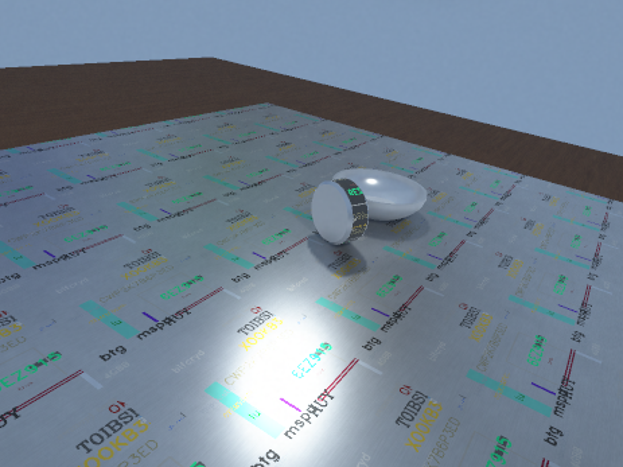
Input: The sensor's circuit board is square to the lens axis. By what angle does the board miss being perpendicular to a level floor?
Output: 27°
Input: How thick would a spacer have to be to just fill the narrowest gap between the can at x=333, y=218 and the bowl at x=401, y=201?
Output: 36 mm
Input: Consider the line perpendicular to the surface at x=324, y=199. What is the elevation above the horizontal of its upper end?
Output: 0°
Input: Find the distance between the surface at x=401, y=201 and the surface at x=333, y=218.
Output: 204 mm
